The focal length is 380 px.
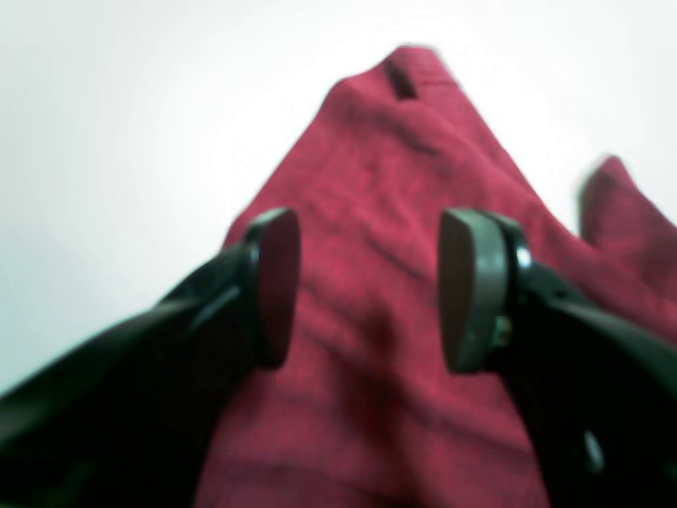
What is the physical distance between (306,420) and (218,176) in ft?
0.380

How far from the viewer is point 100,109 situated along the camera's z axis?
19.3 cm

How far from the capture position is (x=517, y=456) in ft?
0.509

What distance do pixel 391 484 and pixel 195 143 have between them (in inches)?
6.87

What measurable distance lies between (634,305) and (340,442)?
0.154 metres

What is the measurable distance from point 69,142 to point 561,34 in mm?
275

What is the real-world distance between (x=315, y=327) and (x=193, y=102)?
0.414 ft

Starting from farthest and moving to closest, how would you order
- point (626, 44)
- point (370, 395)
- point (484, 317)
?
point (626, 44)
point (370, 395)
point (484, 317)

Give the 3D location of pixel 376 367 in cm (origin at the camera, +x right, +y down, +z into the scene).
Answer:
(1.6, 4.9, 16.2)

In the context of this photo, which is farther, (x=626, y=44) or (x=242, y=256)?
(x=626, y=44)

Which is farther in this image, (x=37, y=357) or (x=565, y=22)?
(x=565, y=22)

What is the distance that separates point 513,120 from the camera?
8.00 inches

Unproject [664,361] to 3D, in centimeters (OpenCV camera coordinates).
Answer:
(4.9, 1.6, 5.3)

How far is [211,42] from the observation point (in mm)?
208

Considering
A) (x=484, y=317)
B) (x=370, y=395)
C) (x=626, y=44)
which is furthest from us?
(x=626, y=44)

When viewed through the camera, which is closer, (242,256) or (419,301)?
(242,256)

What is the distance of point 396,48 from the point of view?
21.0 cm

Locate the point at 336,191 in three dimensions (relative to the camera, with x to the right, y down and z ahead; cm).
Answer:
(-0.1, -3.0, 18.6)

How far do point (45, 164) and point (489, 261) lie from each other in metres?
0.197

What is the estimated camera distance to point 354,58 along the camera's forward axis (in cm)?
21.0

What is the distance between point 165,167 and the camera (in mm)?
185

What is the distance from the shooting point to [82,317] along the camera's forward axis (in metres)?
0.164

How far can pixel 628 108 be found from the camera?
0.210 m
